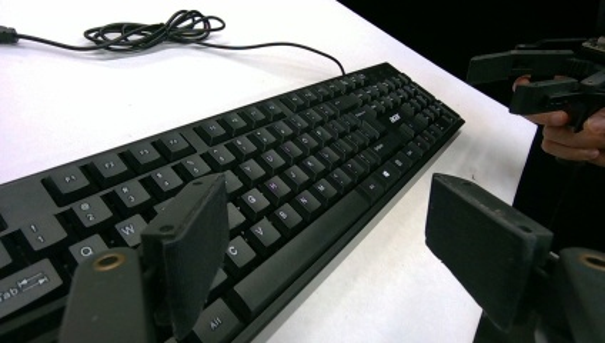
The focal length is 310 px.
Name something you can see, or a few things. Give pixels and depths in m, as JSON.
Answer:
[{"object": "keys", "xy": [286, 165], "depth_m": 0.212}]

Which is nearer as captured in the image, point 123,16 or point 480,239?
point 480,239

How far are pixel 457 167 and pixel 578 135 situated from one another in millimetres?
103

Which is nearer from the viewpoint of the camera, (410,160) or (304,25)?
(410,160)

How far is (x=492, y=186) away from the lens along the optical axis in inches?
12.82

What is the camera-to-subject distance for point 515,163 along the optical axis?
37.9cm

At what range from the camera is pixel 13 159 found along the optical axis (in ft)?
0.562

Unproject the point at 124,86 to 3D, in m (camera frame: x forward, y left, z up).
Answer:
(0.242, 0.139, 0.067)

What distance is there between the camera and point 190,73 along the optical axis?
11.07 inches

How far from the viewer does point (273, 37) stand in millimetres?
384

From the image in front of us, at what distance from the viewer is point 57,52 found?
242mm

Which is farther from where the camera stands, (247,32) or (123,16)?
(247,32)

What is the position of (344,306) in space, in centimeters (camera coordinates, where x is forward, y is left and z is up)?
(17.9, -2.4, -7.8)

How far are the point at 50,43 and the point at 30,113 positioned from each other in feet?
0.248

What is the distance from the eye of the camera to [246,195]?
0.182 metres

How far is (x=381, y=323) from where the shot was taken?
18.0 cm
